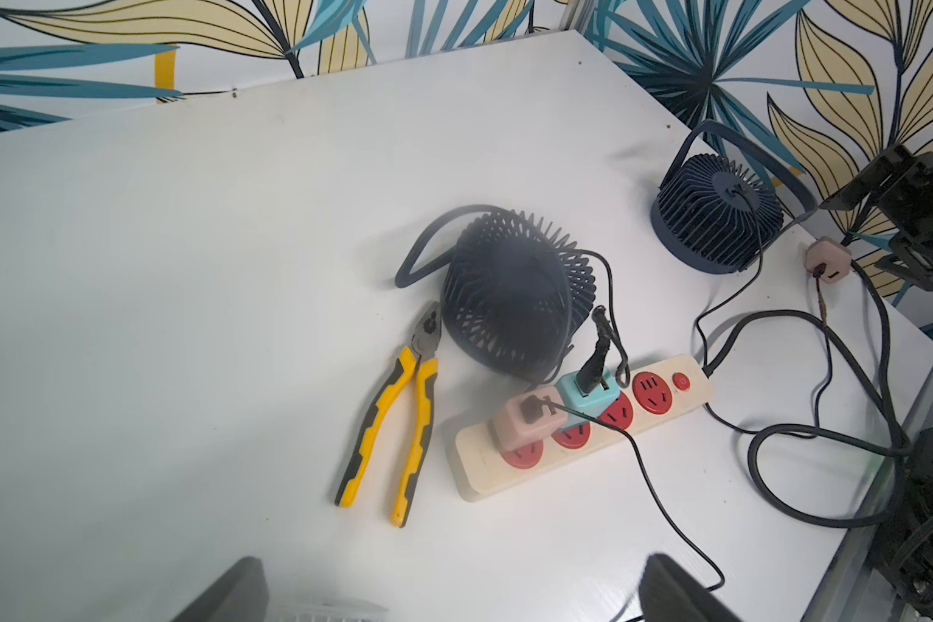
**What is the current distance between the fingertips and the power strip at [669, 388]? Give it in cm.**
About 32.6 centimeters.

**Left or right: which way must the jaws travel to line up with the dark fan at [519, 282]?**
Looks like right.

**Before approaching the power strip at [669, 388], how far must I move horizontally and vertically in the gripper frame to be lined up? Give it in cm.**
Move 19.1 centimeters right and 11.0 centimeters down.

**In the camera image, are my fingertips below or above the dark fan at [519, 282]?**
The fingertips appear below the dark fan at [519, 282] in the camera image.

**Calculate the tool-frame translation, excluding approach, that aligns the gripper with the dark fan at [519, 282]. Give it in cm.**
It's 5.6 centimeters right and 2.4 centimeters down.

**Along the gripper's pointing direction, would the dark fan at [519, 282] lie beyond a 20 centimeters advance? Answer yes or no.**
Yes.

